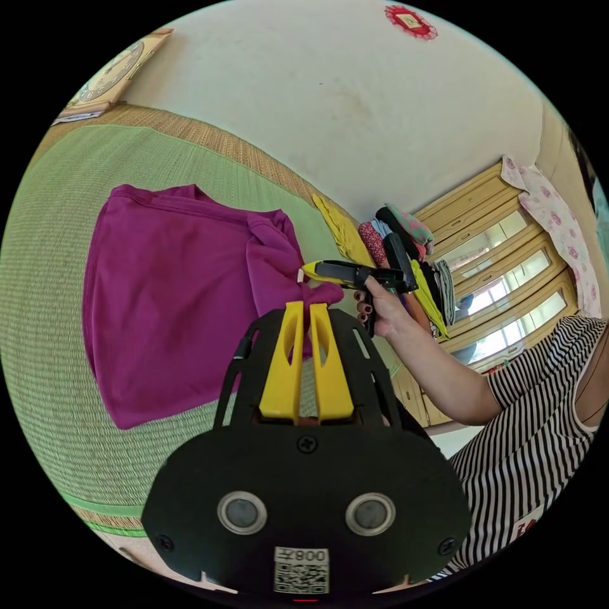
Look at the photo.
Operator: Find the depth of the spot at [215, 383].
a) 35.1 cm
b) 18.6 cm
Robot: b
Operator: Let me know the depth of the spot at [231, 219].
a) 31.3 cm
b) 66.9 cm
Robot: a
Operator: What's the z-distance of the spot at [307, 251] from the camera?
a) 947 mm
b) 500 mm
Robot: b
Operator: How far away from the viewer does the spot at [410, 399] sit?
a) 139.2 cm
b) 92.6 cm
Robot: a
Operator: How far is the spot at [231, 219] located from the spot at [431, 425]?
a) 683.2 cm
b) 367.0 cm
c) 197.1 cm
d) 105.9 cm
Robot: c
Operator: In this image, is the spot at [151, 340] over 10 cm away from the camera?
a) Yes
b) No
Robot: a
